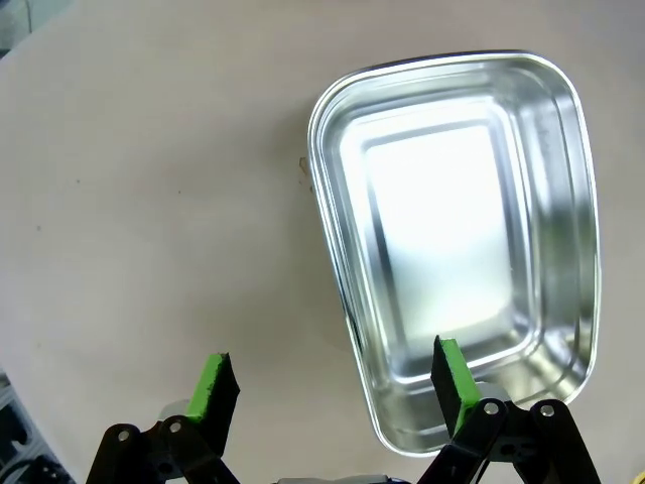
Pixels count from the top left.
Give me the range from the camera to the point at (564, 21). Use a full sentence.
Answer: The picture puts the point at (564, 21) at a depth of 16.6 cm.
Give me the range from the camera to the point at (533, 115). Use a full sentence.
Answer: The picture puts the point at (533, 115) at a depth of 16.4 cm.
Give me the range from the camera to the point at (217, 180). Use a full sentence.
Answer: The picture puts the point at (217, 180) at a depth of 19.5 cm.
